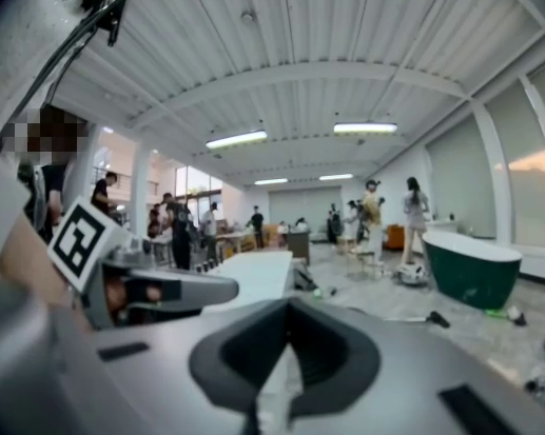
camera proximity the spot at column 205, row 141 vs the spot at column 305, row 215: the spot at column 205, row 141
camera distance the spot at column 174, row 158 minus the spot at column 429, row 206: 0.87 meters
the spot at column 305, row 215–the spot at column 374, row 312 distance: 4.30 meters
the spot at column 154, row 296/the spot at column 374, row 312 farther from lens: the spot at column 374, row 312
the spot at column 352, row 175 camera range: 4.95 meters
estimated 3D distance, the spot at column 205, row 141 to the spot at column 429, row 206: 5.18 meters
